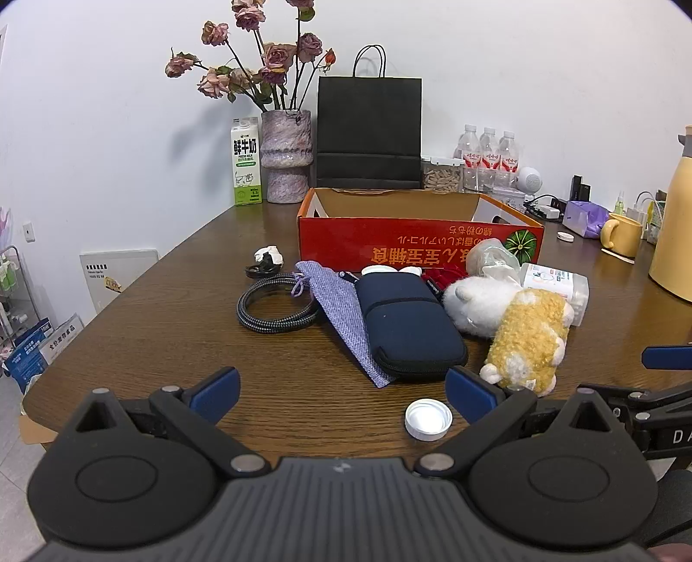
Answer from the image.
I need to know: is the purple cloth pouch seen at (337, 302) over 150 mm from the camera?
yep

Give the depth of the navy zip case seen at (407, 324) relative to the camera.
Roughly 24.8 cm.

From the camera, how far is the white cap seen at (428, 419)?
Roughly 19.0 cm.

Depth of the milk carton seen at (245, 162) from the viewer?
Close to 76.6 cm.

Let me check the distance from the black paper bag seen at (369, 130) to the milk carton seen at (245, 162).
Straight line: 32.6 cm.

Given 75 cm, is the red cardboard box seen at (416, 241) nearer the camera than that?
yep

